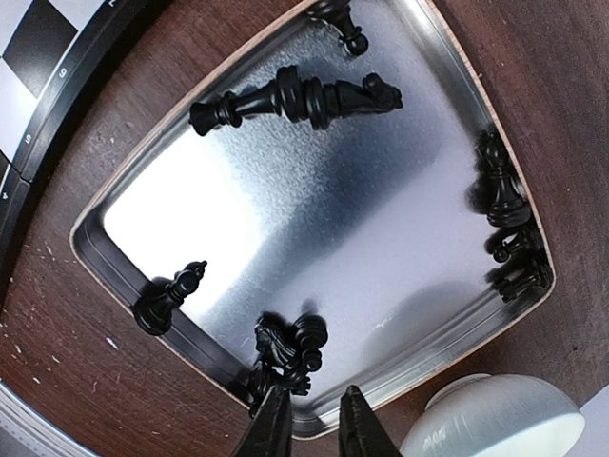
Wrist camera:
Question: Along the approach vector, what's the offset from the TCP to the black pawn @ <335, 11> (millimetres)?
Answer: ~41 millimetres.

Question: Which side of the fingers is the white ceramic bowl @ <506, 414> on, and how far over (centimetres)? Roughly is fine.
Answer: Right: 9 centimetres.

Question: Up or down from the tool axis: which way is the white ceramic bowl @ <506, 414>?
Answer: Down.

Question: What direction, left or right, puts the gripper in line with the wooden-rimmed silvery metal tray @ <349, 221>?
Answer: Right.

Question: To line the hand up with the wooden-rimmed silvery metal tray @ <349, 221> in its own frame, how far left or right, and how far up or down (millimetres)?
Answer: Right: 14 millimetres, up: 37 millimetres.

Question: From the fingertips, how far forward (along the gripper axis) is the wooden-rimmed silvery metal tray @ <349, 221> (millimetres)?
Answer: ~55 millimetres.

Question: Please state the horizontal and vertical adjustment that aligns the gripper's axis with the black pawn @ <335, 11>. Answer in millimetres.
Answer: Right: 6 millimetres, up: 113 millimetres.

